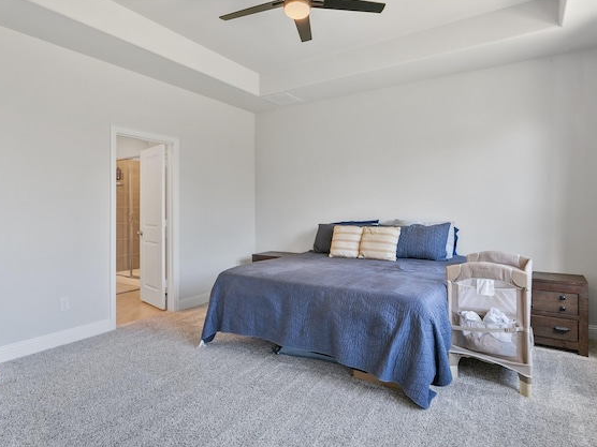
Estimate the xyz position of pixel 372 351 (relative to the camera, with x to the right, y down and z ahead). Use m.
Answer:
(0.46, 0.79, 2.22)

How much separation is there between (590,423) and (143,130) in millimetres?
4191

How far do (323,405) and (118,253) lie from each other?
197 inches

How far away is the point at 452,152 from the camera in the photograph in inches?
148

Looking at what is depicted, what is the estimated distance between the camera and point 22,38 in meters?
2.82

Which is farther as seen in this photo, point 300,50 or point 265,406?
point 300,50

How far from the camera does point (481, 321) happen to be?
7.45 ft

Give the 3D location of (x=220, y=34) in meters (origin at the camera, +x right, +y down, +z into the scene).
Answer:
(-0.74, -1.80, 3.37)

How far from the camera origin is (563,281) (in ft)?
9.35

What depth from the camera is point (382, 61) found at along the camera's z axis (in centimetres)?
354

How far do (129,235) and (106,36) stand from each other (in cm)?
387

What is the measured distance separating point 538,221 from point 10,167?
4564 mm

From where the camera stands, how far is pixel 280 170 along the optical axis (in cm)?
502

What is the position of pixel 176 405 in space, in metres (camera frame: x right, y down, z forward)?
(-0.71, 1.07, 2.08)

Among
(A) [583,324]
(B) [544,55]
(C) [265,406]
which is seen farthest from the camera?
(B) [544,55]

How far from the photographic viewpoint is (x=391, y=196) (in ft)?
13.6

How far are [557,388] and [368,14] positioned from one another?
310 cm

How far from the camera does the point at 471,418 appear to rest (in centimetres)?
193

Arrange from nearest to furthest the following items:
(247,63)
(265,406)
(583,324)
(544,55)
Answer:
1. (265,406)
2. (583,324)
3. (544,55)
4. (247,63)

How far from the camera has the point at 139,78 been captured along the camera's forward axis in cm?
368

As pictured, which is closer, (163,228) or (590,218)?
(590,218)

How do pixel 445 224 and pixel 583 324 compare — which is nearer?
pixel 583 324

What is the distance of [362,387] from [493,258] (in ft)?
4.22
